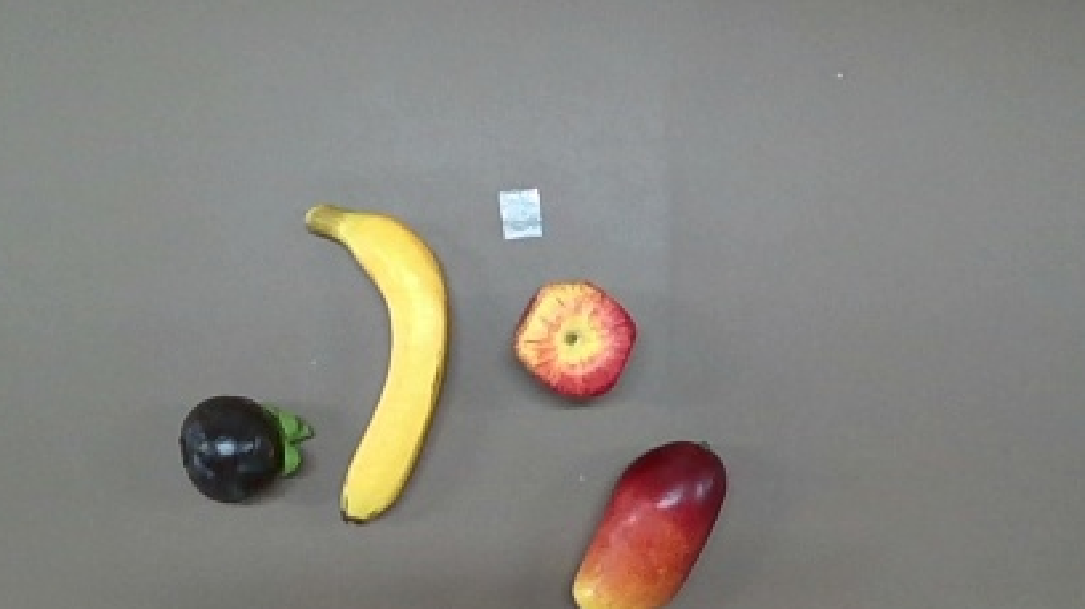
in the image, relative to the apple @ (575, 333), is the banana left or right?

left

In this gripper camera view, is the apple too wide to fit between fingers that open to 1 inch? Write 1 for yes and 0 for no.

1

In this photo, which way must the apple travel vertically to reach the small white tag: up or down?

up

